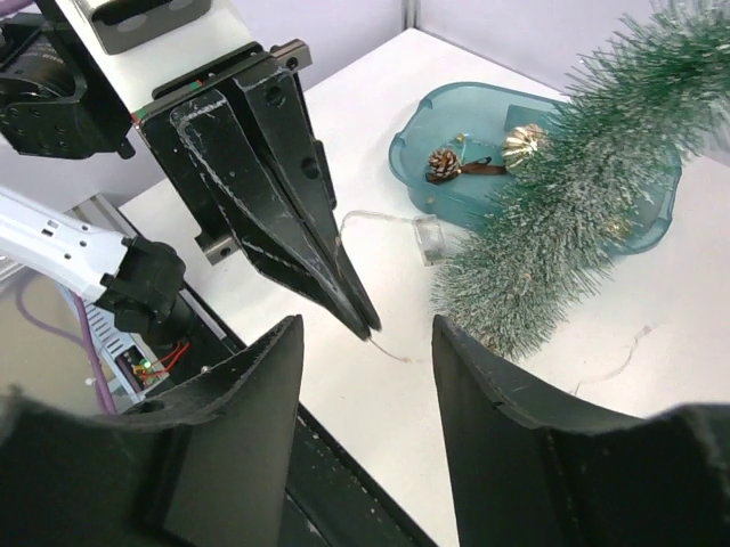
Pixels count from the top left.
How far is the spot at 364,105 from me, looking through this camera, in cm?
around 81.6 cm
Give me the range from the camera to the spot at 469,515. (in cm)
around 9.4 cm
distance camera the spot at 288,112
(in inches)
around 7.3 in
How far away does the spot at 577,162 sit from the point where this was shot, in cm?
around 29.0 cm
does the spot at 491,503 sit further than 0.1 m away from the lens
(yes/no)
no
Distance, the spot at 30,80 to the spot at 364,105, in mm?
around 634 mm
